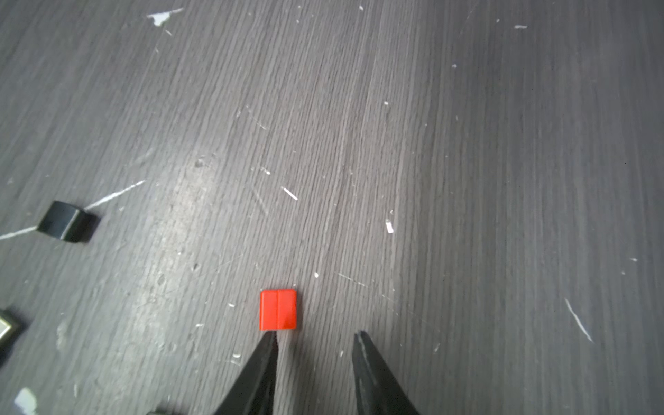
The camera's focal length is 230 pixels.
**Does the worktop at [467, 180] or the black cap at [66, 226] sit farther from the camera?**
The worktop.

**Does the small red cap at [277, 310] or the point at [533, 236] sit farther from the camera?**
The point at [533, 236].

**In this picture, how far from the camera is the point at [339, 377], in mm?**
That's 110mm.

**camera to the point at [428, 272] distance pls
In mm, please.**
Approximately 125mm.

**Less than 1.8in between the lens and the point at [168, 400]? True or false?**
false

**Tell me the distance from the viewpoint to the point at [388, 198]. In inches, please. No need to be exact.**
About 5in.

